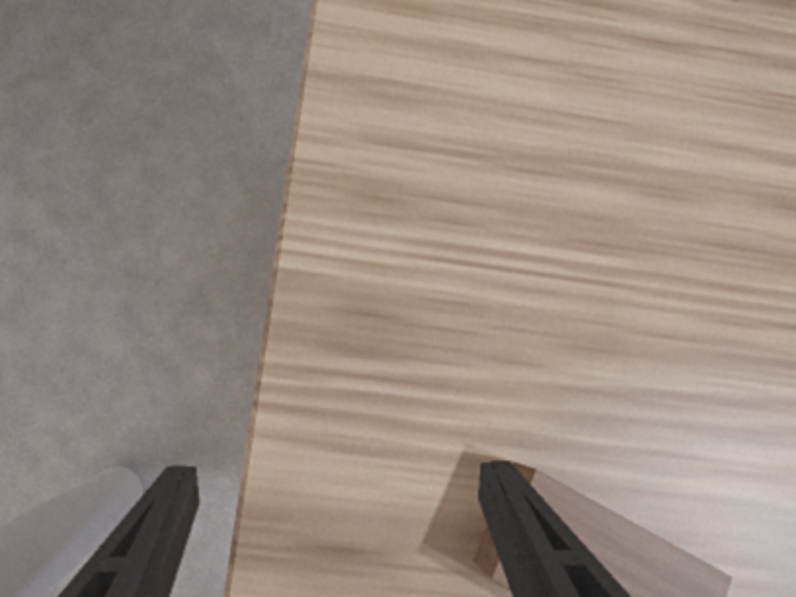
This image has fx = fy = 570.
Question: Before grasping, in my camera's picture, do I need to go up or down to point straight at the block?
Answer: down

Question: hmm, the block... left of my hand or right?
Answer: right

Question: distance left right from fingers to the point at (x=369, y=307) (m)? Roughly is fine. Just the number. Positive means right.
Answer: 0.01

